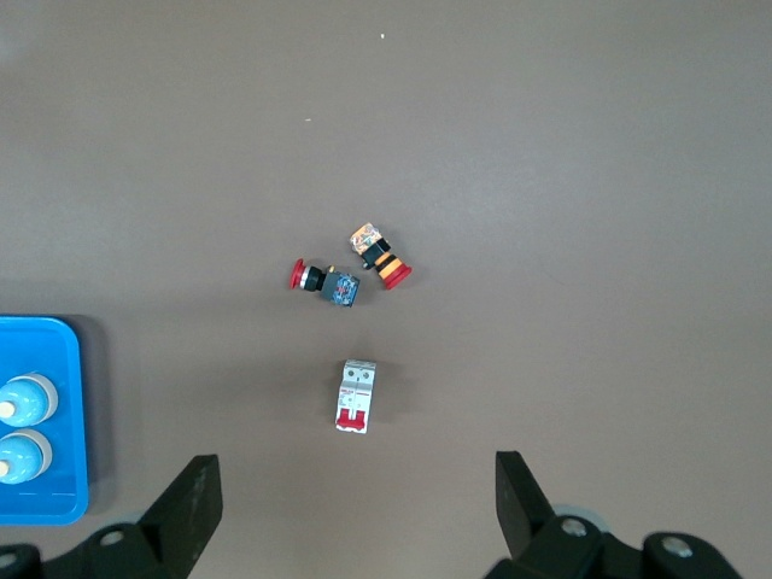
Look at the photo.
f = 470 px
the white breaker broader than 7 centimetres
Write 1 for yes and 0 for no.
0
Let me know the depth of the white breaker.
51.8 centimetres.
Give me the longest visible dimension of the white breaker.
7.8 centimetres.
